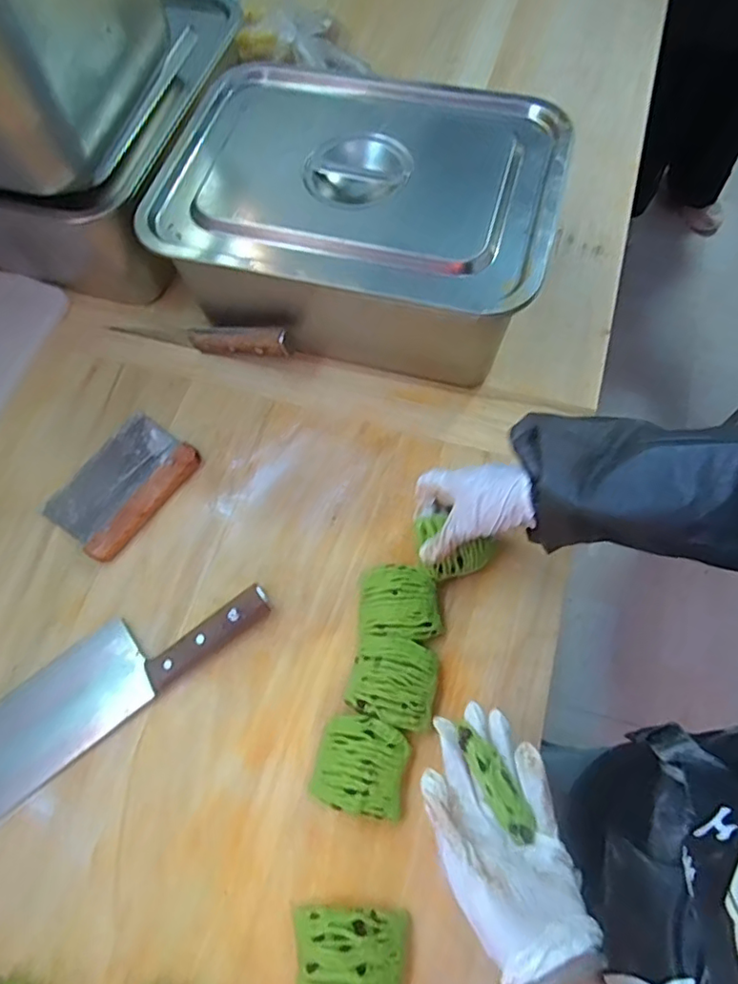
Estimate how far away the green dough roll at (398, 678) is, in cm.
50.7
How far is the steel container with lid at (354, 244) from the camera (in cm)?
63.7
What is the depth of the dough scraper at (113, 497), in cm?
60.1
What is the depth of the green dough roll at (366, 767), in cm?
48.3
